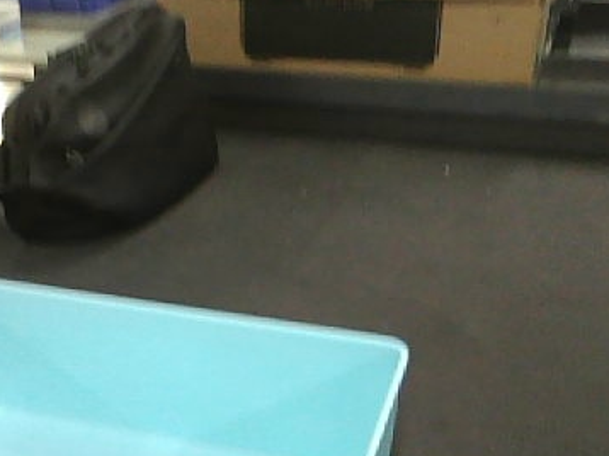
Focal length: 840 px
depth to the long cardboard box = 108 cm
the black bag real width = 19 cm
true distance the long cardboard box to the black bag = 42 cm
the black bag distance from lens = 83 cm
